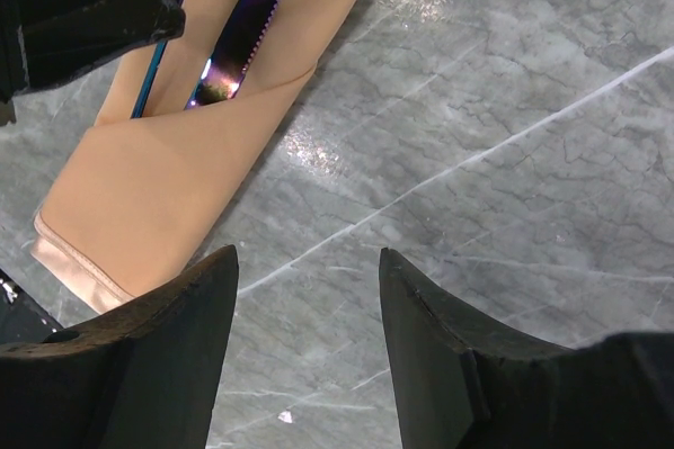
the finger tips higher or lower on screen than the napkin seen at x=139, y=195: lower
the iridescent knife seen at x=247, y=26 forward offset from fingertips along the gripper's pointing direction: 11.1 cm
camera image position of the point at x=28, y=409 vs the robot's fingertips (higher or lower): lower
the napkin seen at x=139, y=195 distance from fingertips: 12.8 cm
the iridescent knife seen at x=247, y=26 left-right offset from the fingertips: left 3.0 cm
